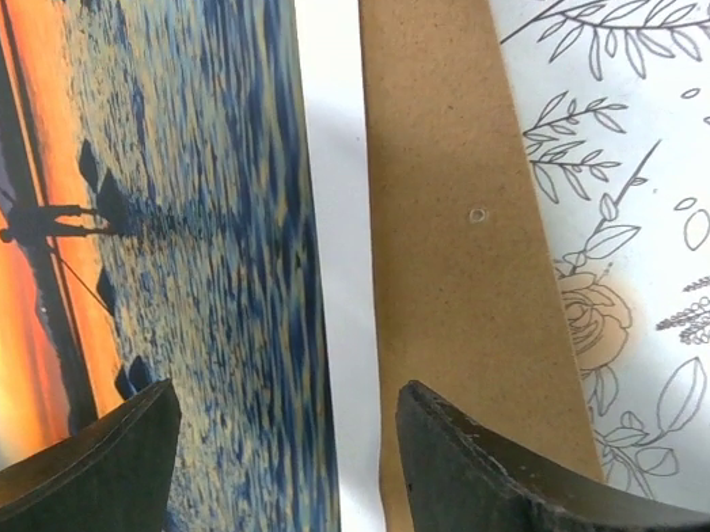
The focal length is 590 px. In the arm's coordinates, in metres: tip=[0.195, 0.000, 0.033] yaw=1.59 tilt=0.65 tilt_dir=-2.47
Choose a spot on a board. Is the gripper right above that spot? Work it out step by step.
Board: at (448, 236)
Going straight down, the gripper lands at: (322, 357)
Error right in the image ≈ 0.033 m
Error up in the image ≈ 0.038 m
Image right, in the arm's axes = (cos(yaw), sin(yaw)) = (cos(1.59), sin(1.59)) = (-0.019, 1.000)
Image up, in the arm's axes = (-sin(yaw), cos(yaw)) = (-1.000, -0.019)
Move = error right × image right + error up × image up = 0.033 × (-0.019, 1.000) + 0.038 × (-1.000, -0.019) = (-0.039, 0.032) m
Target = tip + move = (0.195, 0.000) + (-0.039, 0.032) = (0.156, 0.032) m
Distance to move = √((-0.039)² + 0.032²) = 0.050 m
Lined up (within 0.02 m)? 0.050 ≥ 0.02, so no
